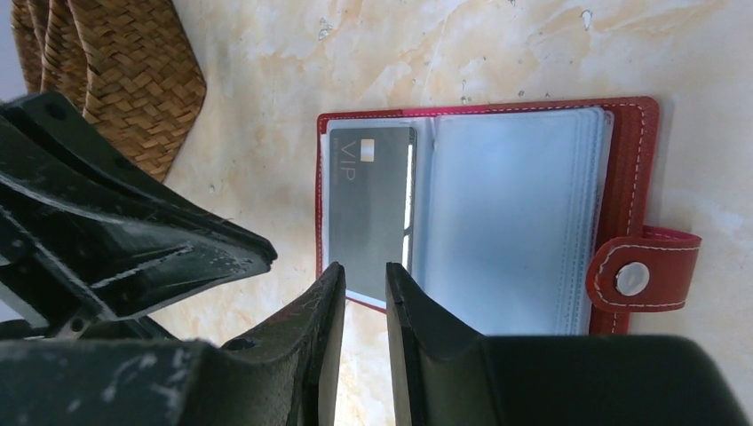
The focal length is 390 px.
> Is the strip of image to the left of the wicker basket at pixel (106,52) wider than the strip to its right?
No.
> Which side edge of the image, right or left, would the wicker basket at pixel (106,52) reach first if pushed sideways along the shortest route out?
Left.
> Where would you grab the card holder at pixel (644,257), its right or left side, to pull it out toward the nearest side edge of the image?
Right.
